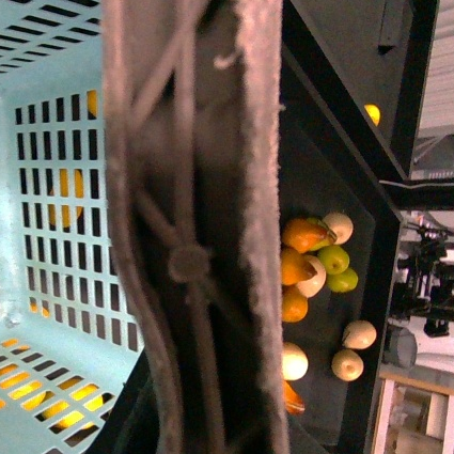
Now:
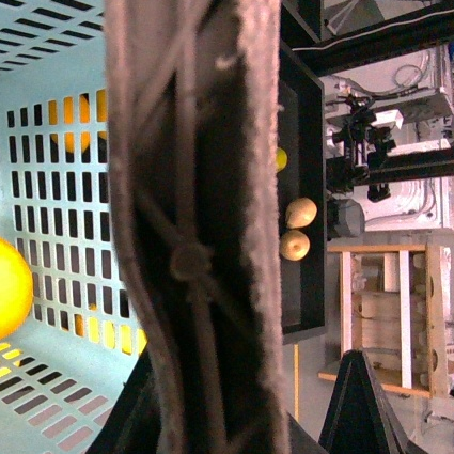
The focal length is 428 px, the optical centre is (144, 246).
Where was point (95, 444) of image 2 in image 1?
on the gripper
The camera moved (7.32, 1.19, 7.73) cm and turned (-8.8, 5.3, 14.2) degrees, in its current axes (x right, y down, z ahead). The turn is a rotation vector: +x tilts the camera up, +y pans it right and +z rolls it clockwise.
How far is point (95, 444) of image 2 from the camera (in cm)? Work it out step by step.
Same point in image 1: it moves with the camera, so can't triangulate
Depth by eye ≈ 7.3 cm
